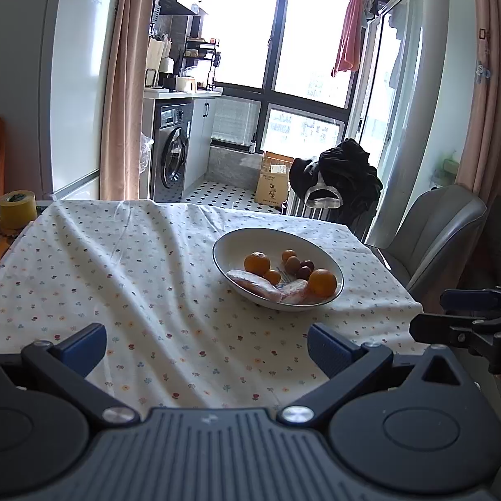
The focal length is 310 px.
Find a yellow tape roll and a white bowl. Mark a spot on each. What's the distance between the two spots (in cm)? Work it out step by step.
Yellow tape roll: pixel (18, 204), depth ≈ 49.1 cm
White bowl: pixel (233, 246), depth ≈ 49.8 cm
Offset in the image plane ≈ 40.6 cm
Depth offset = 49.8 − 49.1 = 0.7 cm
Straight-line distance = √(offset in the image plane² + depth offset²) = √(40.6² + 0.7²) = 40.6 cm
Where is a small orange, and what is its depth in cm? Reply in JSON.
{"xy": [322, 282], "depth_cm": 40.7}
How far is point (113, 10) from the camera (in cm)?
91.4
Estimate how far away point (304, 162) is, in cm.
136.1
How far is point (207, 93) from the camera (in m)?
2.315
